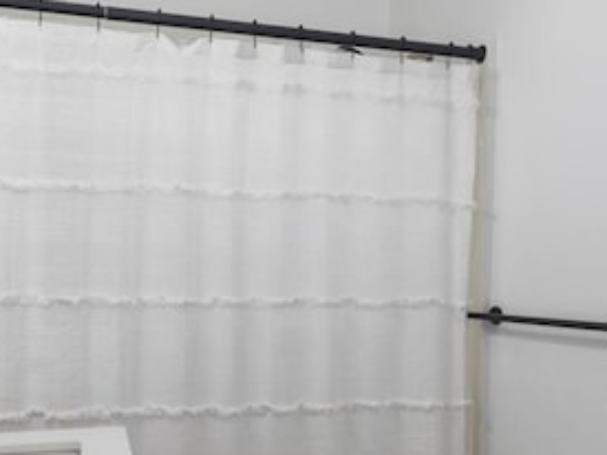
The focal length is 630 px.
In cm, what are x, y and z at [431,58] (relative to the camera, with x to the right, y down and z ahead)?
(37, -50, 199)

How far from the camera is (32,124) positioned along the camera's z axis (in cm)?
156

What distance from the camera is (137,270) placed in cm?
163

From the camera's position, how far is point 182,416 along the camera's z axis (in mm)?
1625

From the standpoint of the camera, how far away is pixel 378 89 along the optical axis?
6.13ft

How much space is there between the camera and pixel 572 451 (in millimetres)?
1559

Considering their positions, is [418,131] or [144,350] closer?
[144,350]

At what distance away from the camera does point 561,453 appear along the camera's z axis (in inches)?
62.7

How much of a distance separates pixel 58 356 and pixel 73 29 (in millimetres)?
833

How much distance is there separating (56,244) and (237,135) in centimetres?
56

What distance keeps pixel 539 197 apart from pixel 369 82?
0.56 meters

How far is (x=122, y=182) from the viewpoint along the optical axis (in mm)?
1633

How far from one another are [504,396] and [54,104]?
146cm

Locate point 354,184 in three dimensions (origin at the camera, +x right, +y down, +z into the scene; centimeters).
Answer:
(14, -11, 183)

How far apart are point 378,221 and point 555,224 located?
1.48ft

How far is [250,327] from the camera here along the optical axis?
67.1 inches

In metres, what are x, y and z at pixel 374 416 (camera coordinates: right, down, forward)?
(0.20, 0.54, 1.78)

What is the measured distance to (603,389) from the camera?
58.6 inches

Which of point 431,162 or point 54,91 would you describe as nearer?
point 54,91

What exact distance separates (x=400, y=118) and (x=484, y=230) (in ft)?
1.40

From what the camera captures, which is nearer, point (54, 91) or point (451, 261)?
point (54, 91)
